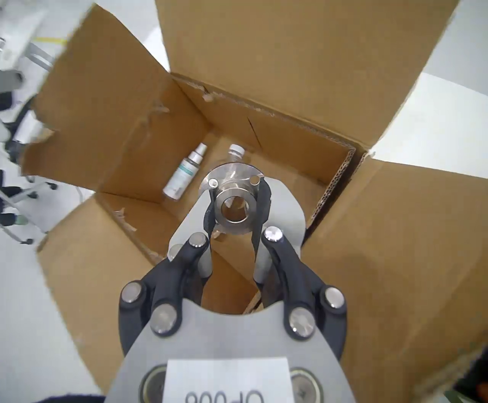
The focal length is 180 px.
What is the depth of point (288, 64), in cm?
16.4
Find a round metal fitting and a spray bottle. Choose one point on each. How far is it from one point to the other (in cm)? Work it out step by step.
Round metal fitting: at (233, 208), depth ≈ 13.5 cm
Spray bottle: at (185, 171), depth ≈ 39.2 cm
Difference across the image ≈ 12.3 cm
Depth difference = 39.2 - 13.5 = 25.7 cm
Total distance = √(difference across the image² + depth difference²) = √(12.3² + 25.7²) = 28.5 cm
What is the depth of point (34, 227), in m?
1.655
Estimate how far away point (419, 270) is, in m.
0.103
